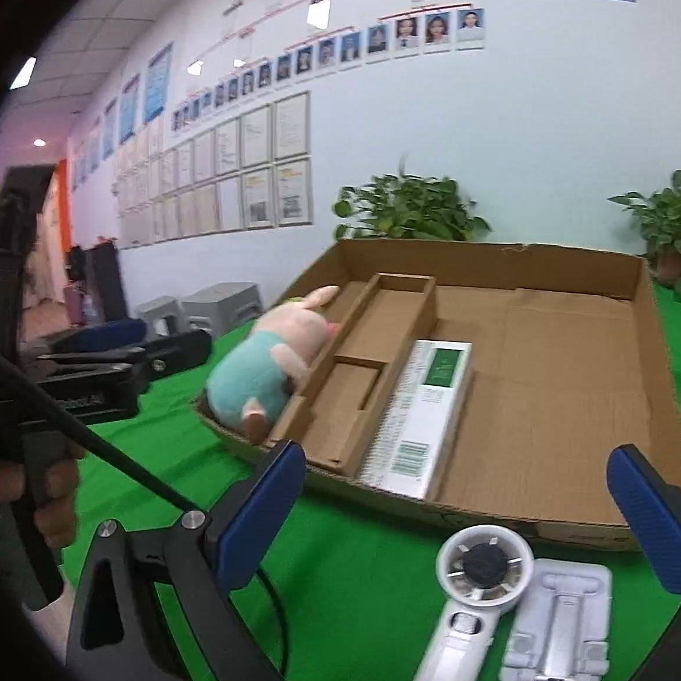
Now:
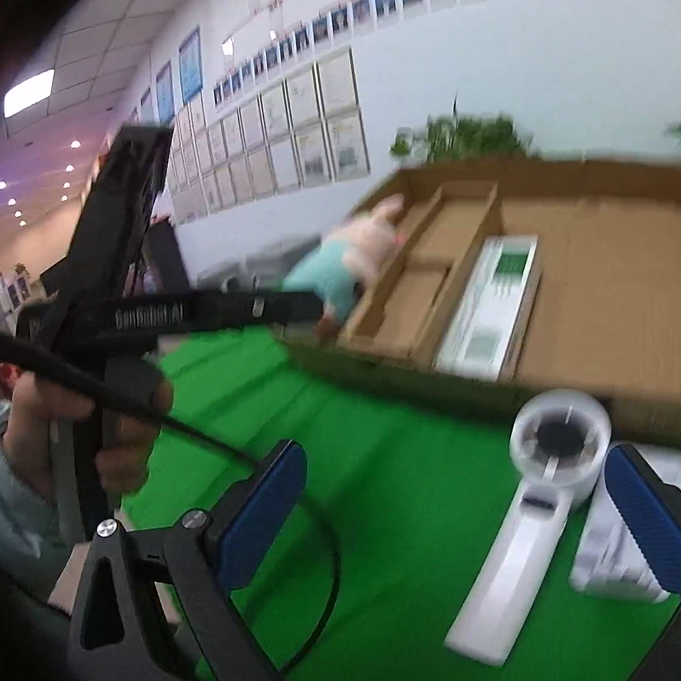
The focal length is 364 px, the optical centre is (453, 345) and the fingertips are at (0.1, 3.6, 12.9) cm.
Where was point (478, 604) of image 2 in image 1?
out of view
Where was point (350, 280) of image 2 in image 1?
[281, 374]
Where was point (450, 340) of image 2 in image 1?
[378, 448]
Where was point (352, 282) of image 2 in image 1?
[282, 377]
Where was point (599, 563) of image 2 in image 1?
[524, 668]
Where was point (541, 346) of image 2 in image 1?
[469, 459]
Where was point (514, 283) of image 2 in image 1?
[445, 389]
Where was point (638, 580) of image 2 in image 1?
[564, 680]
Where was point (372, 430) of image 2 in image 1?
[305, 530]
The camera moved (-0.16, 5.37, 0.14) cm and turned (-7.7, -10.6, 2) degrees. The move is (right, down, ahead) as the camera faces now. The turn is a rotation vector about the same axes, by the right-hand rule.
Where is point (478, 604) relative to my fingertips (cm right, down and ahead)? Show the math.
In image 1: out of view, so can't triangulate
Estimated depth ≈ 15.5 cm
Right of the camera ≈ 1.3 cm
Down from the camera ≈ 13.6 cm
From the fingertips = (right, down, depth) - fingertips = (1.3, 13.6, 15.5) - (0.1, 3.6, 12.9) = (1.2, 10.0, 2.6) cm
Between the fingers? no
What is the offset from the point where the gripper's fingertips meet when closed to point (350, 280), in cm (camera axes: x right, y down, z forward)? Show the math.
In image 1: (281, 374)
Lens distortion: too large to triangulate
Estimated depth ≈ 34.2 cm
Right of the camera ≈ -10.1 cm
Down from the camera ≈ -6.3 cm
From the fingertips = (right, down, depth) - fingertips = (-10.1, -6.3, 34.2) - (0.1, 3.6, 12.9) = (-10.2, -9.9, 21.3) cm
Between the fingers? no
